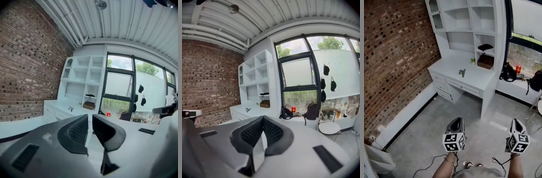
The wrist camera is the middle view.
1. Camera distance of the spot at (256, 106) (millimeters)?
1047
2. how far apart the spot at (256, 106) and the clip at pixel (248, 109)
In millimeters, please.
233
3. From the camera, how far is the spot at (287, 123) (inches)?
3.0
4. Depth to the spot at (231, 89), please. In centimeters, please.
122.1
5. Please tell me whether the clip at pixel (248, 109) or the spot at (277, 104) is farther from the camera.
spot at (277, 104)
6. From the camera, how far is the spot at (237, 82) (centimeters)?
138.1
